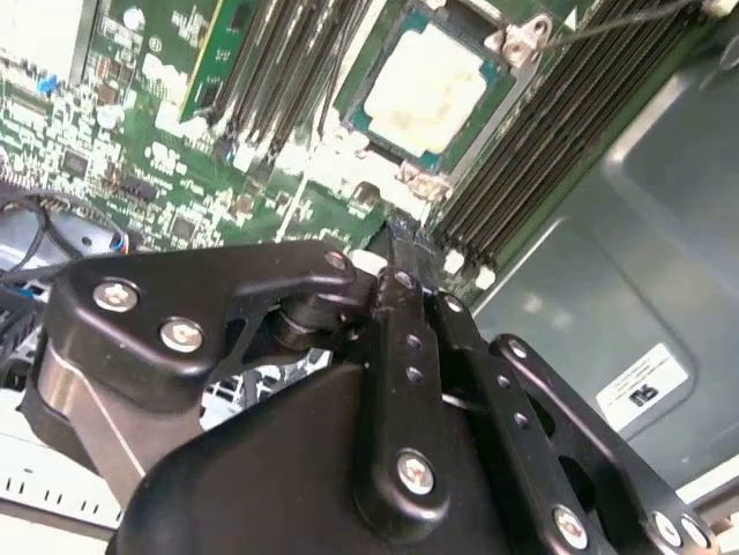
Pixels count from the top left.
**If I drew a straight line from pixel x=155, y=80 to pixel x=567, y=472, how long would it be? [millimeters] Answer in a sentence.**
Pixel x=155, y=80 and pixel x=567, y=472 are 216mm apart.

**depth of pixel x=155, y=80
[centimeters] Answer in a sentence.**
The camera sees pixel x=155, y=80 at a depth of 20.3cm.

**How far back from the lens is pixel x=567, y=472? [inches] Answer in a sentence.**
Pixel x=567, y=472 sits 3.9in from the camera.

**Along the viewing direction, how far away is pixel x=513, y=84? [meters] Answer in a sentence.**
The depth of pixel x=513, y=84 is 0.202m.

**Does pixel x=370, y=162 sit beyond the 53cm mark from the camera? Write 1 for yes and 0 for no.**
0

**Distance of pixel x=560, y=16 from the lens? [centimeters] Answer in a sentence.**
Pixel x=560, y=16 sits 18.8cm from the camera.

